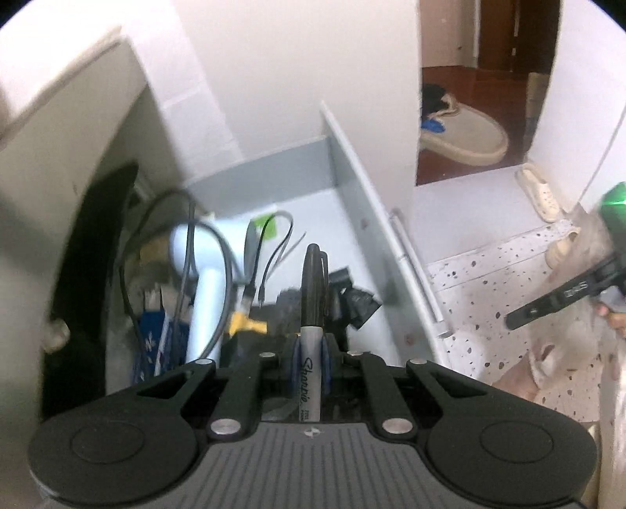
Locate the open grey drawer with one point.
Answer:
[363, 234]

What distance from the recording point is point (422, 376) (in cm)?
8.0

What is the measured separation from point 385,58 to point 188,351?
1.368 feet

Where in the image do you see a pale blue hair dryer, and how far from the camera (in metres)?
(205, 301), 0.302 metres

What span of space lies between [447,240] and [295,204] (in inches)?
22.25

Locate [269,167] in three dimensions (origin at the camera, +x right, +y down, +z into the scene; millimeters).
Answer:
(-63, -143, 372)

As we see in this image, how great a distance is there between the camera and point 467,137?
3.107ft

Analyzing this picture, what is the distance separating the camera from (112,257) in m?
0.243

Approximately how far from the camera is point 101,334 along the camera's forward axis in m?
0.199

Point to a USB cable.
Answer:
(263,282)

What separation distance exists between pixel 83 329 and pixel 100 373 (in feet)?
0.171

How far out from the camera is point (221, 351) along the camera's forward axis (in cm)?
29.7

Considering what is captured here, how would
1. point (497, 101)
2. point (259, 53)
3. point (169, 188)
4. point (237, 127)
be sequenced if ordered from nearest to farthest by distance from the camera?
1. point (259, 53)
2. point (237, 127)
3. point (169, 188)
4. point (497, 101)

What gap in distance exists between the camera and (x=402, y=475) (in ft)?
0.145

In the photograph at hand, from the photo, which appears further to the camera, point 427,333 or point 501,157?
point 501,157

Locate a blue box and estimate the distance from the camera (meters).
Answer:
(150, 345), 0.280 meters

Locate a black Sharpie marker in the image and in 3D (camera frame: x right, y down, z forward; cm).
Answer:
(312, 313), at (-0.2, 1.8, 13.4)

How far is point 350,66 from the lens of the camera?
28.9cm

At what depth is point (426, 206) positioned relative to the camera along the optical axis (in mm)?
866

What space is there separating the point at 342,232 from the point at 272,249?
96 millimetres

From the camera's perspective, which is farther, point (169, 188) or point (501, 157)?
point (501, 157)

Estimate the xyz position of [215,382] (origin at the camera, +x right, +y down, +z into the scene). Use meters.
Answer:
(-0.032, 0.035, 0.085)
